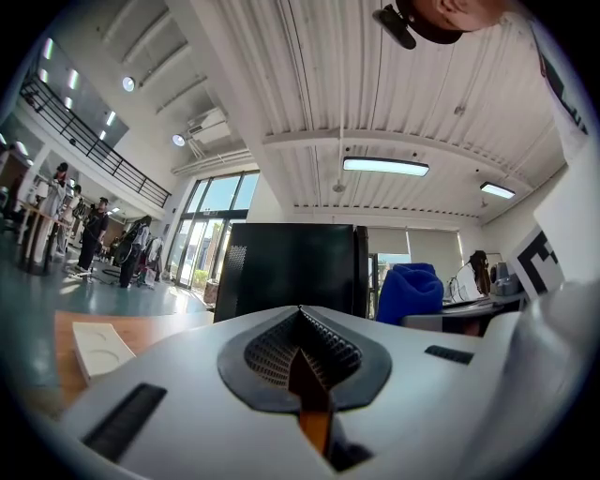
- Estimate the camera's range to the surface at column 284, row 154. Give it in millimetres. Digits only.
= 2057
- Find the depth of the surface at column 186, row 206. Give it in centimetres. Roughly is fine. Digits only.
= 507
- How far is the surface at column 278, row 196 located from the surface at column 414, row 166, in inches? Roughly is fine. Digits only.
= 92
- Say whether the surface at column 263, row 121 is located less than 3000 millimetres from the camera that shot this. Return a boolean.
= True
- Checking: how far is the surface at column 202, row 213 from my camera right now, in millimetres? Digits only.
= 4694
